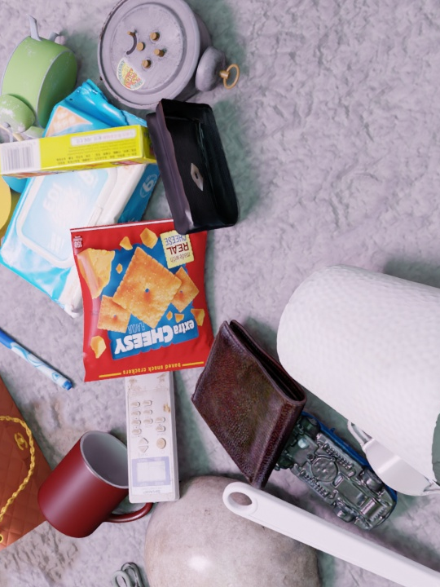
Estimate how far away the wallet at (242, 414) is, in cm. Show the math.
Opposite edges: (225, 321), (262, 488)
Real size across the line of sight ≈ 15.3 cm
Size in pixels = sqrt((262 - 225)^2 + (488 - 321)^2) = 171 px
Focal length ≈ 750 px
Depth = focal length * real size / size in pixels = 750 * 15.3 / 171 = 67.1 cm
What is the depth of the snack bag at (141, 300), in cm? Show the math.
Opposite edges: (135, 222), (150, 373)
Real size across the line of sight ≈ 14.2 cm
Size in pixels = sqrt((150 - 135)^2 + (373 - 222)^2) = 152 px
Depth = focal length * real size / size in pixels = 750 * 14.2 / 152 = 70.1 cm
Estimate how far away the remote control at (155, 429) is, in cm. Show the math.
Opposite edges: (148, 374), (155, 502)
Real size across the line of sight ≈ 12.6 cm
Size in pixels = sqrt((155 - 148)^2 + (502 - 374)^2) = 128 px
Depth = focal length * real size / size in pixels = 750 * 12.6 / 128 = 73.8 cm
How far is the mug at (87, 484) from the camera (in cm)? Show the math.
Opposite edges: (38, 505), (127, 464)
Real size across the line of sight ≈ 10.0 cm
Size in pixels = sqrt((127 - 38)^2 + (505 - 464)^2) = 98 px
Depth = focal length * real size / size in pixels = 750 * 10.0 / 98 = 76.5 cm
